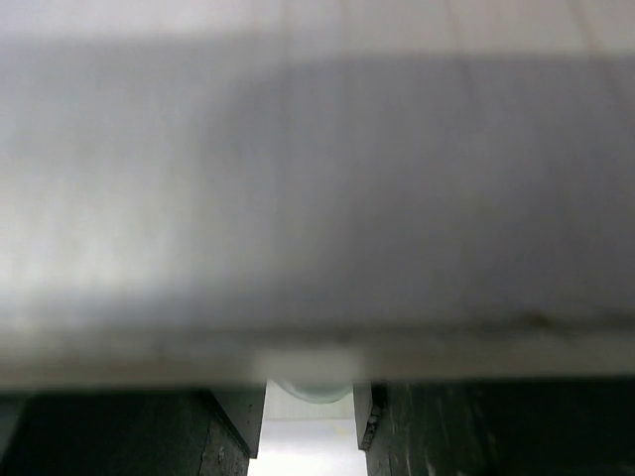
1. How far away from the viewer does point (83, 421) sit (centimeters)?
3.0
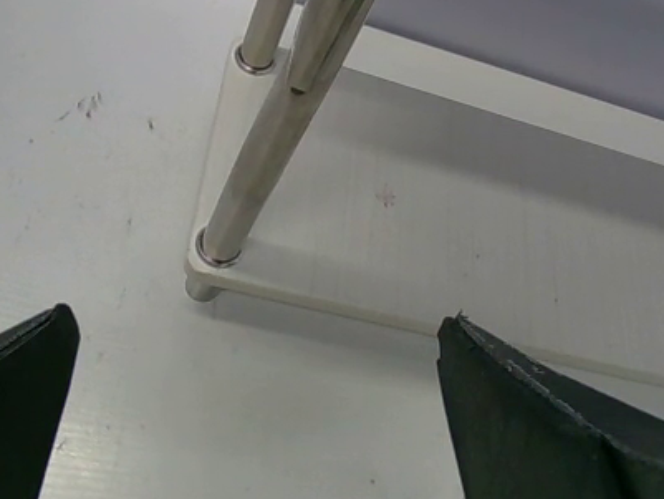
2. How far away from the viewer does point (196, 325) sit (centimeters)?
44.5
